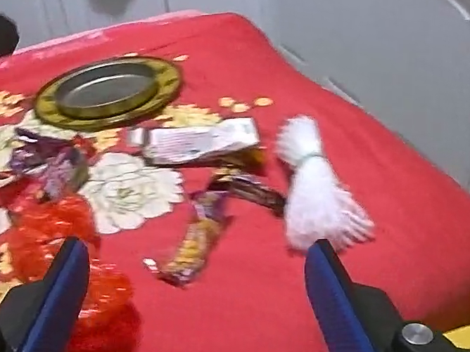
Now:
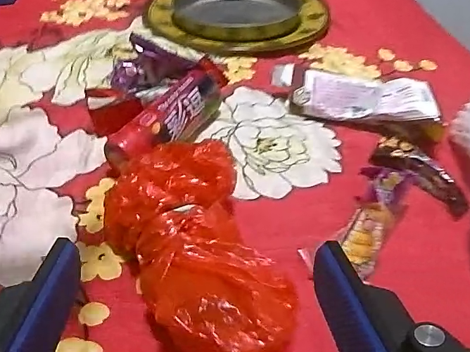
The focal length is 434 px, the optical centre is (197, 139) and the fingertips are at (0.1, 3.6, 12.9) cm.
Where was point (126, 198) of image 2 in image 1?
[17, 242]
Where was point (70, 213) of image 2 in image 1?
out of view
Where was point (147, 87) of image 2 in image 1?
[35, 166]
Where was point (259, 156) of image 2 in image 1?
[120, 201]
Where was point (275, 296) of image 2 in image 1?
[112, 286]
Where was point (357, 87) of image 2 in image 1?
[193, 134]
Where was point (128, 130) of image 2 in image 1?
[20, 199]
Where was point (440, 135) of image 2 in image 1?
[265, 157]
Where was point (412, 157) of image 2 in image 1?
[236, 178]
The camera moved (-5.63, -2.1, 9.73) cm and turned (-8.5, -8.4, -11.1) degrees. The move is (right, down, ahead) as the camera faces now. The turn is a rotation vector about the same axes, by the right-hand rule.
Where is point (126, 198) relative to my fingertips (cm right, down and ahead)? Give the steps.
Same point in image 1: (17, 242)
Lens distortion: too large to triangulate
Depth ≈ 20.9 cm
Right of the camera = (x - centre x) · depth / focal length = (126 - 197) · 20.9 / 434 = -3.4 cm
Down from the camera = (y - centre y) · depth / focal length = (198 - 139) · 20.9 / 434 = 2.8 cm
From the fingertips = (right, down, depth) - fingertips = (-3.4, 2.8, 20.9) - (0.1, 3.6, 12.9) = (-3.5, -0.8, 8.0) cm
Would closing now pinch that exact spot? no
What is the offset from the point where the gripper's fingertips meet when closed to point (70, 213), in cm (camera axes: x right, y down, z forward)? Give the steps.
Same point in image 1: out of view, so can't triangulate
Depth ≈ 24.6 cm
Right of the camera ≈ -7.5 cm
Down from the camera ≈ 4.3 cm
From the fingertips = (right, down, depth) - fingertips = (-7.5, 4.3, 24.6) - (0.1, 3.6, 12.9) = (-7.6, 0.7, 11.7) cm
Would closing now pinch that exact spot? no
